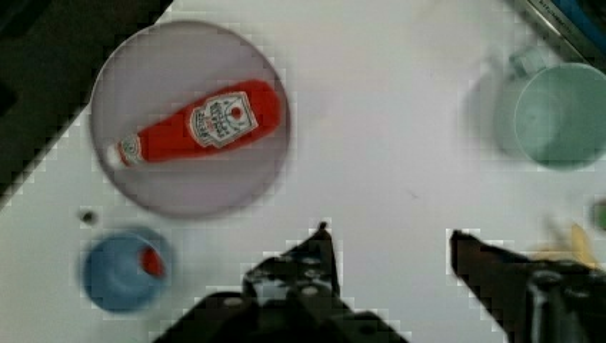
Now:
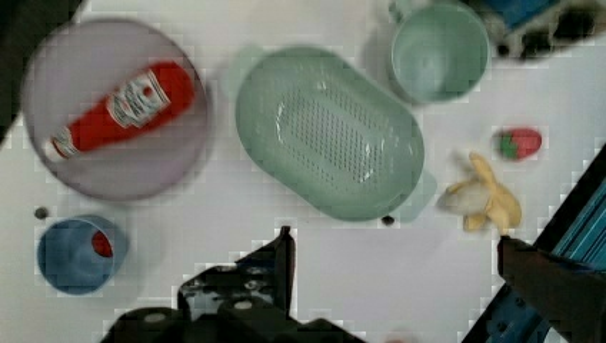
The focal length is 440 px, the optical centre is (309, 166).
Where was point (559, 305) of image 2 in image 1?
on the gripper
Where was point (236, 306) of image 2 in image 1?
on the gripper
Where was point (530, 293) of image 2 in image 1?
on the gripper
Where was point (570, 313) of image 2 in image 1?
on the gripper
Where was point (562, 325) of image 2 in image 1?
on the gripper
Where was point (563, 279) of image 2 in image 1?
on the gripper
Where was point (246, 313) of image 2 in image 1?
on the gripper
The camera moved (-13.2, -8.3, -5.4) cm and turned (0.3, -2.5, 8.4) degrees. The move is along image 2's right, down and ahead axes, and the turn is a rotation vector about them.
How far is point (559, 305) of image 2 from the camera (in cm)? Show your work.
In image 1: it moves with the camera, so can't triangulate
Estimated depth ~ 13.3 cm
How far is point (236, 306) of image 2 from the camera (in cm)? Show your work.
In image 1: it moves with the camera, so can't triangulate
Estimated depth ~ 10.2 cm
